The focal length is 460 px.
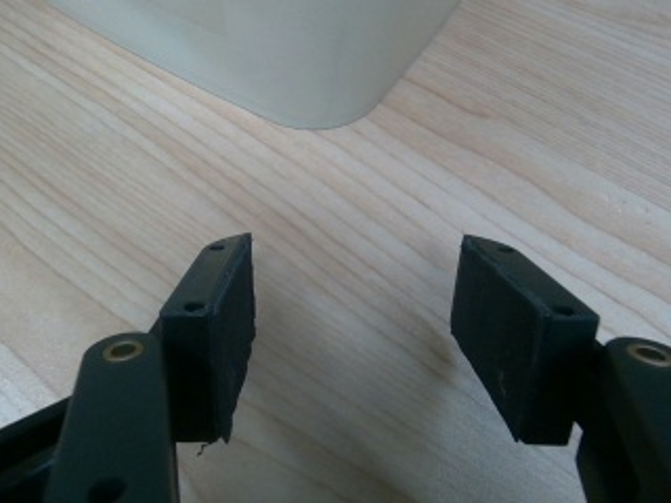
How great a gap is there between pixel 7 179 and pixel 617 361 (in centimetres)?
14.7

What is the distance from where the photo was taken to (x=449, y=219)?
131 mm

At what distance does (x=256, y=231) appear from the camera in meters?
0.12

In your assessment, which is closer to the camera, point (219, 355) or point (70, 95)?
point (219, 355)

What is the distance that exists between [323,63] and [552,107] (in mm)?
85

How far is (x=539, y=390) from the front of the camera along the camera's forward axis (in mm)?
72

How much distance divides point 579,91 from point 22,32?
192 millimetres

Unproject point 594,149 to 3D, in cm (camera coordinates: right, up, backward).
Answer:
(8.2, 3.2, -14.9)

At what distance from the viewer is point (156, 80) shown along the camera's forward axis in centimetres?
14.4

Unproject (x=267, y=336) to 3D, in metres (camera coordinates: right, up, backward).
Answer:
(-0.017, -0.020, -0.109)

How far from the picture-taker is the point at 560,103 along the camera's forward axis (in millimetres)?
157

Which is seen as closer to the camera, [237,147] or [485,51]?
[237,147]

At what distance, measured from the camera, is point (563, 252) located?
0.13m

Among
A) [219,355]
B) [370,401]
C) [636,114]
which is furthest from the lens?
[636,114]

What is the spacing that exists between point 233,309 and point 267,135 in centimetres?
7.5

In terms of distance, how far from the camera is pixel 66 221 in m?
0.12

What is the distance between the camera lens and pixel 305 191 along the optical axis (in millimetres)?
130

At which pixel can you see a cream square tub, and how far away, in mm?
[286, 53], 115 mm
